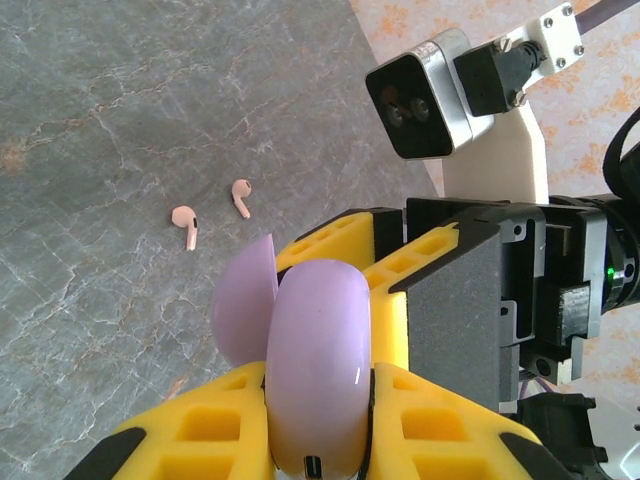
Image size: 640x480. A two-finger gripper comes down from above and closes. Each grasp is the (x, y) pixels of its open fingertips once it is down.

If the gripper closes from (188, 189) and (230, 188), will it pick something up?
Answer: No

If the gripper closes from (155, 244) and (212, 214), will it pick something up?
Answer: Yes

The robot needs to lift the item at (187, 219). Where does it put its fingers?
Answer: [[166, 238], [203, 219]]

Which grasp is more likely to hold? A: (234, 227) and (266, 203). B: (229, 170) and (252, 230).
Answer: B

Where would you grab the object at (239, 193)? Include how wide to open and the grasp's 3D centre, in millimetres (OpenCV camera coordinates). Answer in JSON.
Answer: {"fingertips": [[220, 195], [253, 192]], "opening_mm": 37, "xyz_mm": [-66, -40, 335]}

